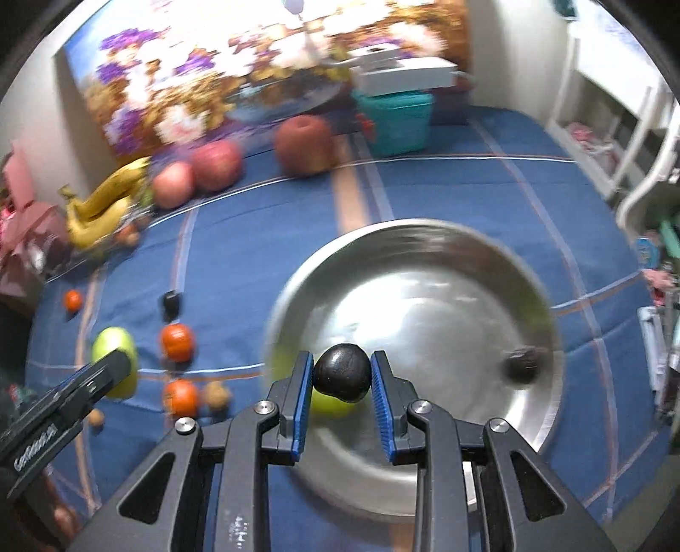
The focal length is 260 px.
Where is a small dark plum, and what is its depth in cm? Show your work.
Pixel: (342, 372)
Endpoints: (335, 397), (353, 344)
Size in pixels = √((353 − 335)² + (397 − 344)²) = 56 px
True size ≈ 2.6 cm
Depth = focal length × true size / size in pixels = 260 × 2.6 / 56 = 12.1 cm
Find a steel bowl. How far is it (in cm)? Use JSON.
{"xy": [502, 271], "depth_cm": 19.2}
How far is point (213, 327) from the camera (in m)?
0.232
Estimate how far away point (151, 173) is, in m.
0.301
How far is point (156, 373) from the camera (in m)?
0.219
